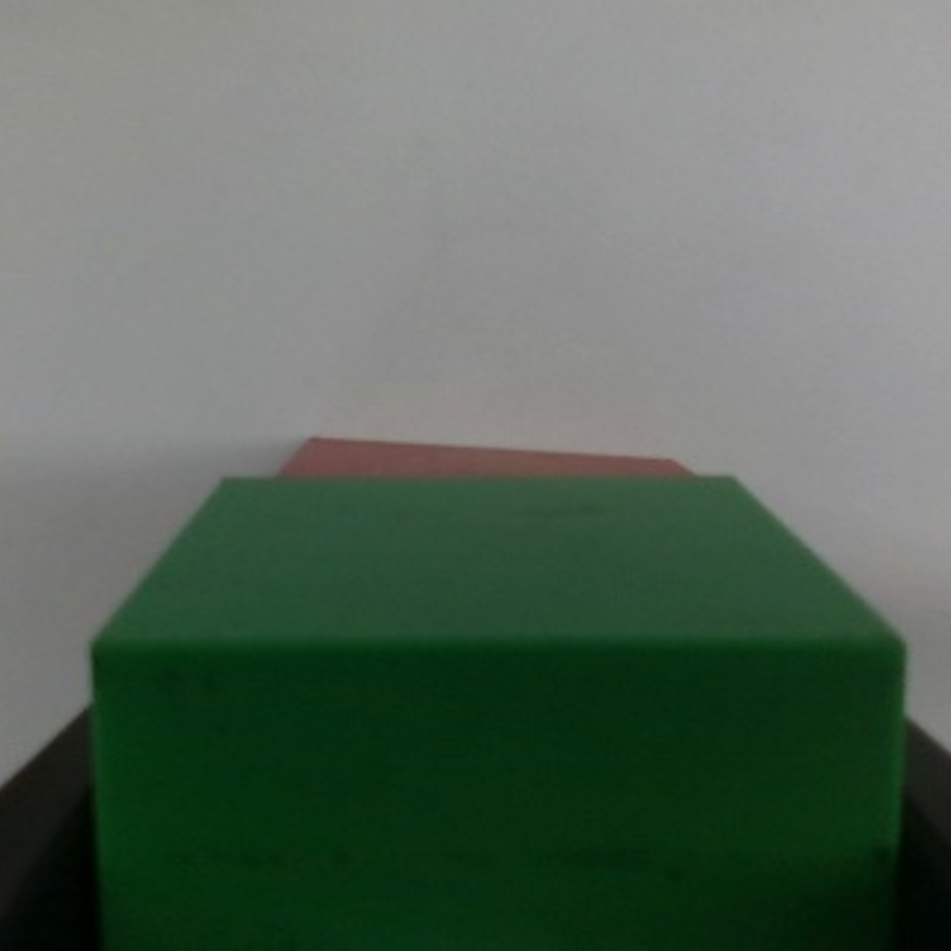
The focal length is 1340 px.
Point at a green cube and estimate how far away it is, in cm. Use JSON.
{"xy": [502, 708], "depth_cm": 8.5}
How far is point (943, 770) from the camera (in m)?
0.096
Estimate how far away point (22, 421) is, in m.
0.169
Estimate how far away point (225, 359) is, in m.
0.170
